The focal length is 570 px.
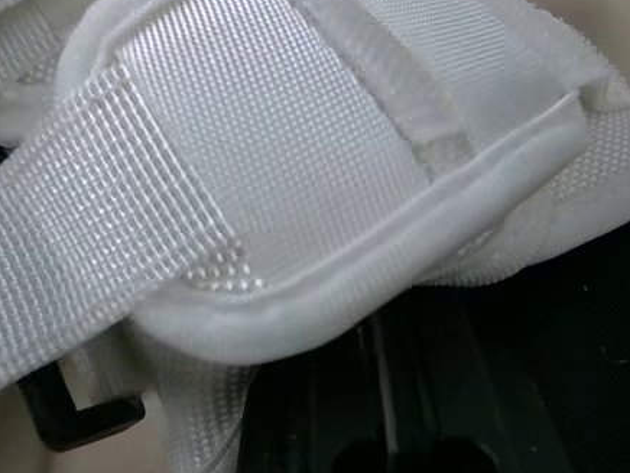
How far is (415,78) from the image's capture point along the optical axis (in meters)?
0.063

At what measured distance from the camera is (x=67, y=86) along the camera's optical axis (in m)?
0.062

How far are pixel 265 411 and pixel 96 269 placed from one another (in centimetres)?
2.3

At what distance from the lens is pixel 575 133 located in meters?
0.067

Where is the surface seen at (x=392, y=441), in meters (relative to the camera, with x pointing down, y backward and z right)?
(0.020, -0.056, 0.008)

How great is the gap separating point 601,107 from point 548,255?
23mm

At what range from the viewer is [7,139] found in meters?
0.071

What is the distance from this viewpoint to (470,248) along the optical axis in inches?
2.64

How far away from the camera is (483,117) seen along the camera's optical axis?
6.3 cm

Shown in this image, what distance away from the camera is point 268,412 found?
60mm

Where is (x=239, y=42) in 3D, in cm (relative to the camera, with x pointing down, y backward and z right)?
(-2.2, -6.3, -0.8)

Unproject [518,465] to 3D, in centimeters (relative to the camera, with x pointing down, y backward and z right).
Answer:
(2.1, -5.4, 1.9)

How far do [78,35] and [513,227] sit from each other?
5.6 centimetres

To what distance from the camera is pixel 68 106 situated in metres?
0.061

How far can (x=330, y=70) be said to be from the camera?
6.2 centimetres

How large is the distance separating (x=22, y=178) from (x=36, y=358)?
0.75 inches

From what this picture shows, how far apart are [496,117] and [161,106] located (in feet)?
0.122
